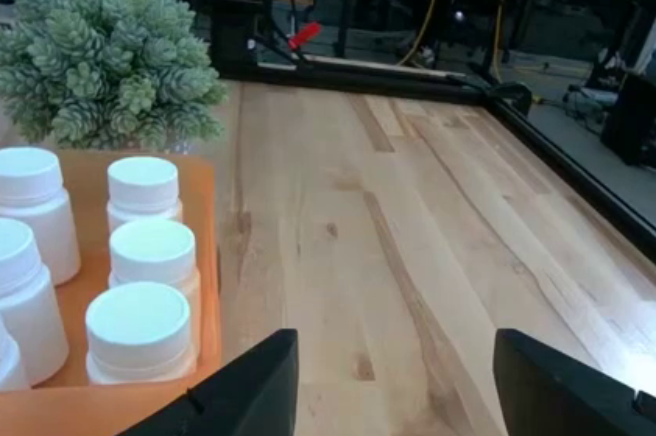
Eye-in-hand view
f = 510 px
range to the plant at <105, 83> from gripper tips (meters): 0.297
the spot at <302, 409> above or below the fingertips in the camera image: below
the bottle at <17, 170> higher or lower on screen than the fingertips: higher
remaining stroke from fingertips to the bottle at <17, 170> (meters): 0.161
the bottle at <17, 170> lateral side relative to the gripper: left
